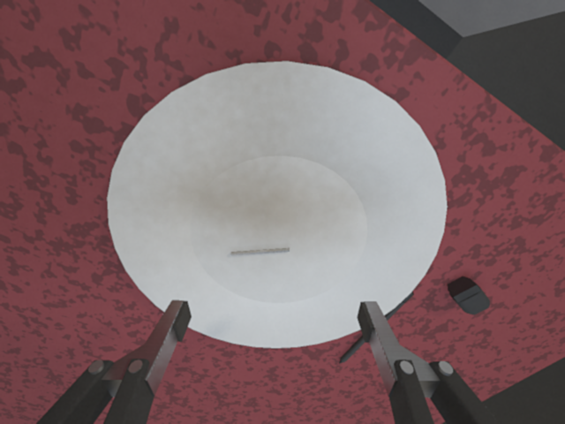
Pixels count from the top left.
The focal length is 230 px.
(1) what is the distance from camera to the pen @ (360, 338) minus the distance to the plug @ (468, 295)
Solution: roughly 48 millimeters
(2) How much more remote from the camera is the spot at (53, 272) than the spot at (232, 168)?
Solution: roughly 48 millimeters
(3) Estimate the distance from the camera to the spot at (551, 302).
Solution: roughly 248 millimeters
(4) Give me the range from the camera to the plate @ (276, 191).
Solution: roughly 176 millimeters
